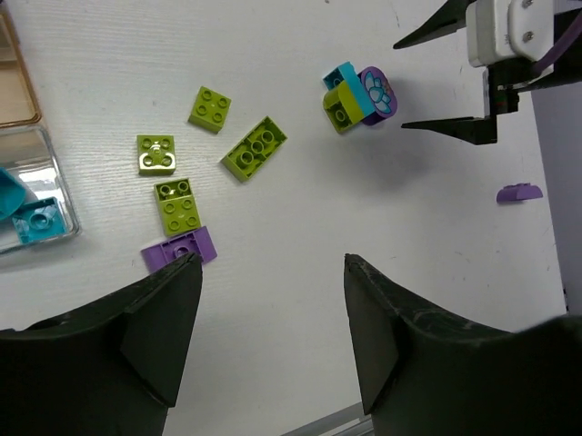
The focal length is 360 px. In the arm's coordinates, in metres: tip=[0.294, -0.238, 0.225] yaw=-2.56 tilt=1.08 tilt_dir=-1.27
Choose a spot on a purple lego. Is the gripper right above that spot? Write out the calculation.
Purple lego: pixel (196, 241)
Spot straight below the gripper: (179, 263)
Offset right in the picture: about 0.011 m
Offset up in the picture: about 0.020 m
Picture right, in the arm's axes = (cos(yaw), sin(yaw)) = (cos(-2.56), sin(-2.56)) = (-0.836, -0.549)
Picture up, in the arm's axes = (-sin(yaw), cos(yaw)) = (0.549, -0.836)
Move = offset right * picture right + offset up * picture up = 0.011 * (-0.836, -0.549) + 0.020 * (0.549, -0.836) = (0.002, -0.023) m
Target = tip + move = (0.294, -0.238) + (0.002, -0.023) = (0.296, -0.261) m
Length of the move = sqrt(0.002^2 + (-0.023)^2) = 0.023 m
Lined up (within 0.02 m)? 0.023 >= 0.02, so no
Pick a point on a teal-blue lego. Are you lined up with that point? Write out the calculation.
Teal-blue lego: pixel (37, 222)
Spot straight below the gripper: (179, 263)
Offset right in the picture: about -0.113 m
Offset up in the picture: about 0.031 m
Picture right, in the arm's axes = (cos(yaw), sin(yaw)) = (cos(-2.56), sin(-2.56)) = (-0.836, -0.549)
Picture up, in the arm's axes = (-sin(yaw), cos(yaw)) = (0.549, -0.836)
Move = offset right * picture right + offset up * picture up = -0.113 * (-0.836, -0.549) + 0.031 * (0.549, -0.836) = (0.111, 0.036) m
Target = tip + move = (0.294, -0.238) + (0.111, 0.036) = (0.405, -0.202) m
Length of the move = sqrt(0.111^2 + 0.036^2) = 0.117 m
Lined up (within 0.02 m)? 0.117 >= 0.02, so no
